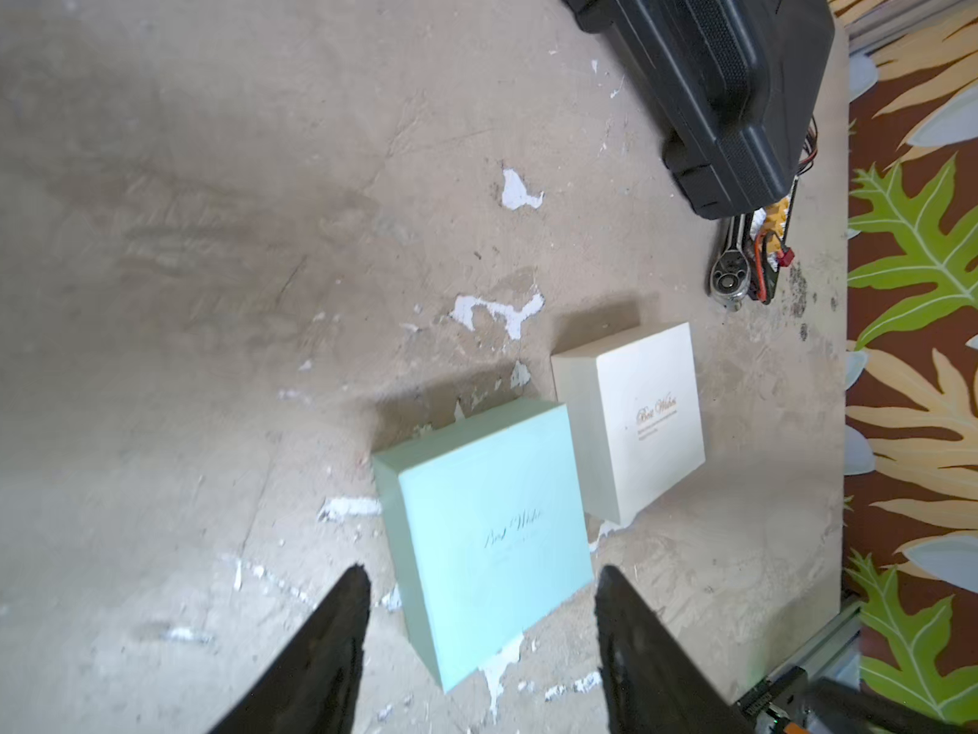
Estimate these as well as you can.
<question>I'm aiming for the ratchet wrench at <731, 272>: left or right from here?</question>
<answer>right</answer>
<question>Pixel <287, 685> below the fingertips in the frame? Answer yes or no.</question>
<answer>yes</answer>
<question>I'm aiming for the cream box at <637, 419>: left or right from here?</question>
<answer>right</answer>
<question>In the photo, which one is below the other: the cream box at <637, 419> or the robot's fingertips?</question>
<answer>the robot's fingertips</answer>
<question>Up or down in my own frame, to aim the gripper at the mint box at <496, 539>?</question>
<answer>down</answer>
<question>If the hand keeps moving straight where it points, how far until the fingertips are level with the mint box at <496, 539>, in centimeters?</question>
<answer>6.9 centimeters</answer>
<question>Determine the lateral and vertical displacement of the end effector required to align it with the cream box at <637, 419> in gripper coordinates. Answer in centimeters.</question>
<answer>right 8.7 centimeters; down 4.8 centimeters</answer>
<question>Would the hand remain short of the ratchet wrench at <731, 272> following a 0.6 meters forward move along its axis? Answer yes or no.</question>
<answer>no</answer>
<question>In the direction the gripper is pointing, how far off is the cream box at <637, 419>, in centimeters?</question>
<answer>13.6 centimeters</answer>
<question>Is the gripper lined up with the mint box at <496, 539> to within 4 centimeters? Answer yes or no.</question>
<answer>no</answer>
